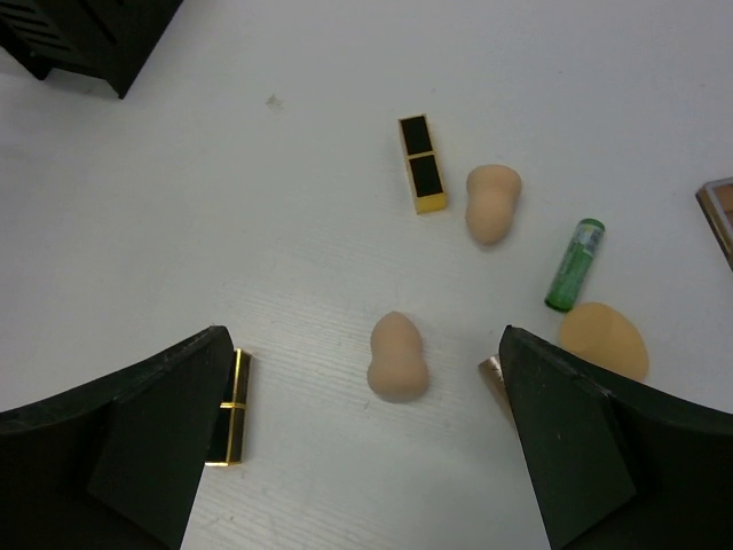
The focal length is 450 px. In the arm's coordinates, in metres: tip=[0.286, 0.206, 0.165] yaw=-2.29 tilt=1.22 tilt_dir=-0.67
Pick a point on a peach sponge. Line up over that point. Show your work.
Peach sponge: at (397, 358)
Where the gripper would land: (393, 386)
Gap right in the picture ≈ 0.003 m
Gap up in the picture ≈ 0.016 m
Picture right, in the arm's axes = (cos(yaw), sin(yaw)) = (cos(-2.29), sin(-2.29)) = (-0.659, -0.752)
Picture up, in the arm's axes = (-sin(yaw), cos(yaw)) = (0.752, -0.659)
Move = gap right × picture right + gap up × picture up = 0.003 × (-0.659, -0.752) + 0.016 × (0.752, -0.659) = (0.010, -0.013) m
Target = tip + move = (0.286, 0.206) + (0.010, -0.013) = (0.296, 0.193) m
Length of the move = √(0.010² + (-0.013)²) = 0.016 m
Lined up before the move (within 0.02 m)? 0.016 < 0.02, so yes
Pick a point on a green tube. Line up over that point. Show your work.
Green tube: at (574, 265)
Where the gripper would land: (393, 386)
Gap right in the picture ≈ 0.121 m
Gap up in the picture ≈ 0.078 m
Picture right, in the arm's axes = (cos(yaw), sin(yaw)) = (cos(-2.29), sin(-2.29)) = (-0.659, -0.752)
Picture up, in the arm's axes = (-sin(yaw), cos(yaw)) = (0.752, -0.659)
Move = gap right × picture right + gap up × picture up = 0.121 × (-0.659, -0.752) + 0.078 × (0.752, -0.659) = (-0.021, -0.142) m
Target = tip + move = (0.286, 0.206) + (-0.021, -0.142) = (0.265, 0.064) m
Length of the move = √((-0.021)² + (-0.142)²) = 0.144 m
Lined up before the move (within 0.02 m)? 0.144 ≥ 0.02, so no
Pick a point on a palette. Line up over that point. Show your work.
Palette: at (720, 212)
Where the gripper would land: (393, 386)
Gap right in the picture ≈ 0.224 m
Gap up in the picture ≈ 0.114 m
Picture right, in the arm's axes = (cos(yaw), sin(yaw)) = (cos(-2.29), sin(-2.29)) = (-0.659, -0.752)
Picture up, in the arm's axes = (-sin(yaw), cos(yaw)) = (0.752, -0.659)
Move = gap right × picture right + gap up × picture up = 0.224 × (-0.659, -0.752) + 0.114 × (0.752, -0.659) = (-0.062, -0.244) m
Target = tip + move = (0.286, 0.206) + (-0.062, -0.244) = (0.224, -0.038) m
Length of the move = √((-0.062)² + (-0.244)²) = 0.252 m
Lined up before the move (within 0.02 m)? 0.252 ≥ 0.02, so no
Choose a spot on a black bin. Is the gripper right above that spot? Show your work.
Black bin: at (92, 40)
Where the gripper would land: (393, 386)
Gap right in the picture ≈ -0.248 m
Gap up in the picture ≈ 0.284 m
Picture right, in the arm's axes = (cos(yaw), sin(yaw)) = (cos(-2.29), sin(-2.29)) = (-0.659, -0.752)
Picture up, in the arm's axes = (-sin(yaw), cos(yaw)) = (0.752, -0.659)
Move = gap right × picture right + gap up × picture up = -0.248 × (-0.659, -0.752) + 0.284 × (0.752, -0.659) = (0.377, -0.001) m
Target = tip + move = (0.286, 0.206) + (0.377, -0.001) = (0.663, 0.205) m
Length of the move = √(0.377² + (-0.001)²) = 0.377 m
Lined up (within 0.02 m)? 0.377 ≥ 0.02, so no
